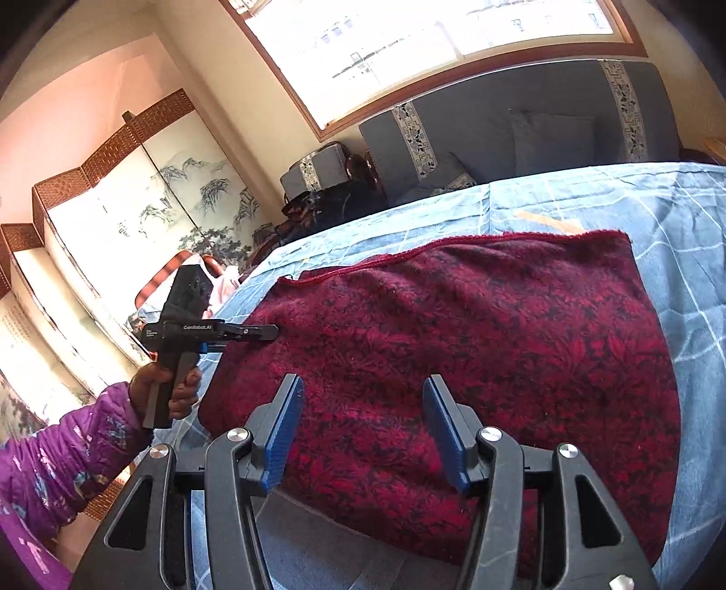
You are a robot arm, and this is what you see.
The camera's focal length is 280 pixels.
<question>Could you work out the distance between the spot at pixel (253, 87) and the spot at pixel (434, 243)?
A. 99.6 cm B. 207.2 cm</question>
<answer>B.</answer>
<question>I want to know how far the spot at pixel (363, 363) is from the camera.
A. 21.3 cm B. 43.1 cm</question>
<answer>A.</answer>
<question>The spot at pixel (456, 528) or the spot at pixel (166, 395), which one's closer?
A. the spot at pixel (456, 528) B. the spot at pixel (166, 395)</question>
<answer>A.</answer>
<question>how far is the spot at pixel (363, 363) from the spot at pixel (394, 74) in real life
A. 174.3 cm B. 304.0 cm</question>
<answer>A.</answer>
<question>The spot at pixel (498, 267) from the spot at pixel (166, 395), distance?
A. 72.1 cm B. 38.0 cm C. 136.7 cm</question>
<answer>B.</answer>
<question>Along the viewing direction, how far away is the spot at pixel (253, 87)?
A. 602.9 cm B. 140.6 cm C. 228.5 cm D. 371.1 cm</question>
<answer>B.</answer>
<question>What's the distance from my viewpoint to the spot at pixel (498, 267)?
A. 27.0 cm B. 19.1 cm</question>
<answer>B.</answer>
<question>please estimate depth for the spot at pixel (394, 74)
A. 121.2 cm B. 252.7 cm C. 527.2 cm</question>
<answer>A.</answer>
